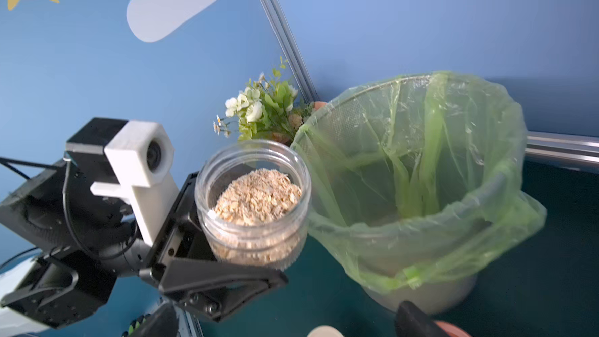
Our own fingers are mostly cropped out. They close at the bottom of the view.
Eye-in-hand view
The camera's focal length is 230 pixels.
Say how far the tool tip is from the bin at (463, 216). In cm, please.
The gap is 17.2 cm.
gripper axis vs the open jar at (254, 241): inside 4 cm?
Yes.
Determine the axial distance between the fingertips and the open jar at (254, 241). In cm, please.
Estimated 4.9 cm.
